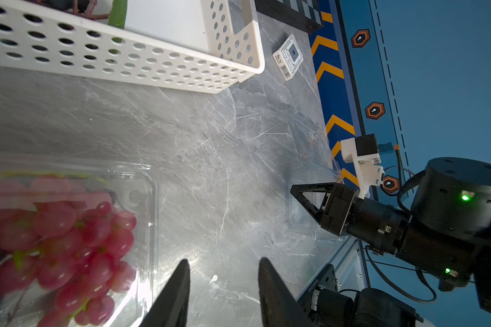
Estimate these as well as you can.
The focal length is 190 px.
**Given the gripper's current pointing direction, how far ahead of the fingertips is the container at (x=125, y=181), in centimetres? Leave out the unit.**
10.0

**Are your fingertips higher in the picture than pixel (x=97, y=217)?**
no

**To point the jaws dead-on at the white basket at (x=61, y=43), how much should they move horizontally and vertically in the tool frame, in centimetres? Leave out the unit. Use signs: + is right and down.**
(-11.1, -9.9)

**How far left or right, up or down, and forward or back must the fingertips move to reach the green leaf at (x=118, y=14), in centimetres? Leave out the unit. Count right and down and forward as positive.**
(-8.7, -12.1, 12.3)

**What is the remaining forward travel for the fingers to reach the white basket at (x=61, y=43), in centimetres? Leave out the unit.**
8.4

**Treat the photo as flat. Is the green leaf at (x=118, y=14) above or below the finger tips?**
above

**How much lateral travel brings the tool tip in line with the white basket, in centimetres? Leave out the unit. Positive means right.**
-11.1

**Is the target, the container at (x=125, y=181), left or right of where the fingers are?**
left

